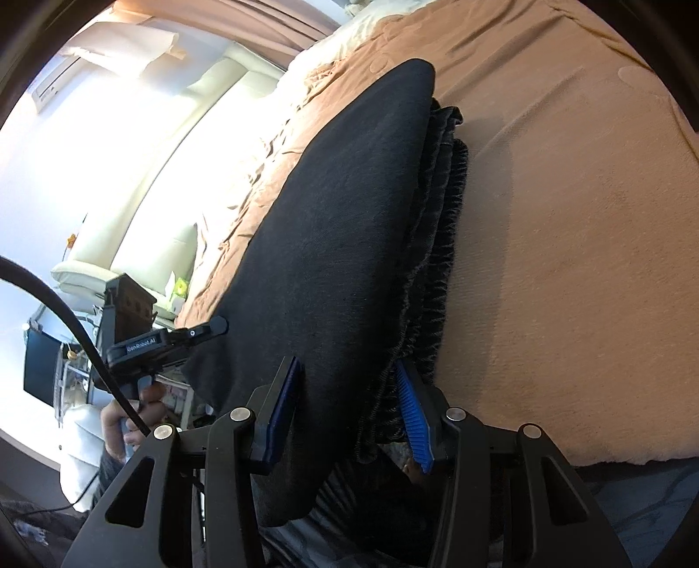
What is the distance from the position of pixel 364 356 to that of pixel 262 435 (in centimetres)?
5.5

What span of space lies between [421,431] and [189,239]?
1148 mm

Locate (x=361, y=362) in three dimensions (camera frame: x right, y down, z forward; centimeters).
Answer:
(0.6, 2.9, 11.3)

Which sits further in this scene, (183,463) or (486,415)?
(486,415)

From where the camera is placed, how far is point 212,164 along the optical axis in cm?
106.7

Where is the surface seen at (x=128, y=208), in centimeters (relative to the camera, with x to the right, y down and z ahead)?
(-91.7, -35.5, 82.7)

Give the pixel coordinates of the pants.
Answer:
(341, 218)

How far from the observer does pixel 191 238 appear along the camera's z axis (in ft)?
3.197

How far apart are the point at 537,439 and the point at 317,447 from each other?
0.087 meters

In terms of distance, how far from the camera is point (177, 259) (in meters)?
0.936

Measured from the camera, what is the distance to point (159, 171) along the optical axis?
920mm

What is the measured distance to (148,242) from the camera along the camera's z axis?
0.873 meters

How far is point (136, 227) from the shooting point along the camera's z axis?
2.780 feet

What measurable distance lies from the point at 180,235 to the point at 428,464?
1.168 metres

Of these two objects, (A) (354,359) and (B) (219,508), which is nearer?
(B) (219,508)

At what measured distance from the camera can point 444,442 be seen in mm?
70

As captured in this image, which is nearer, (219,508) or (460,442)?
(219,508)

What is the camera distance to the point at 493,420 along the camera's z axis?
12.1cm

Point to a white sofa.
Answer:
(130,244)
